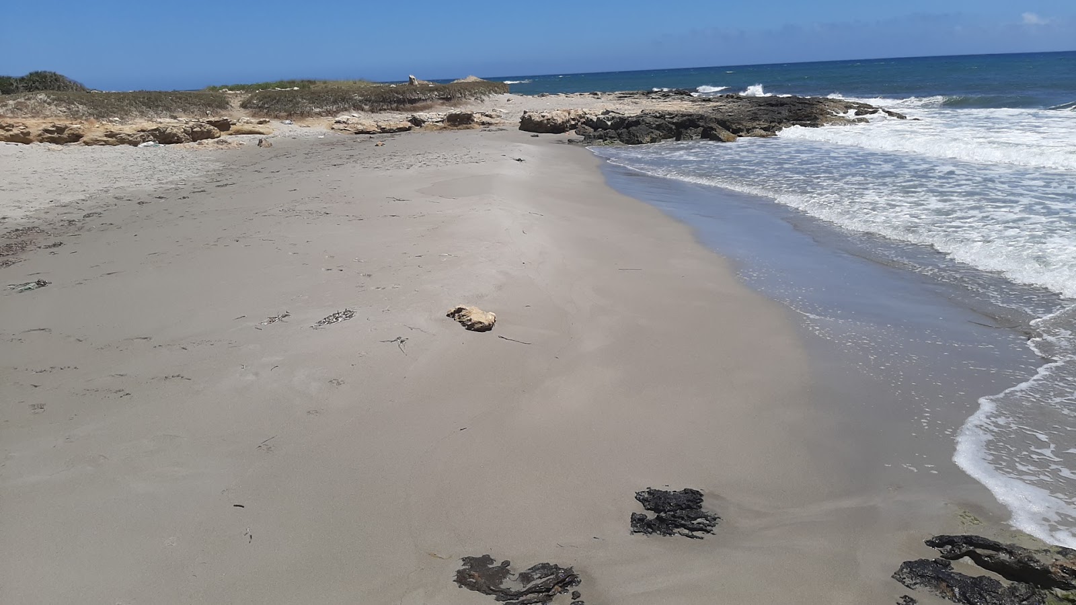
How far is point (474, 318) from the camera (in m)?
4.145
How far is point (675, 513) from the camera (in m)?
2.537
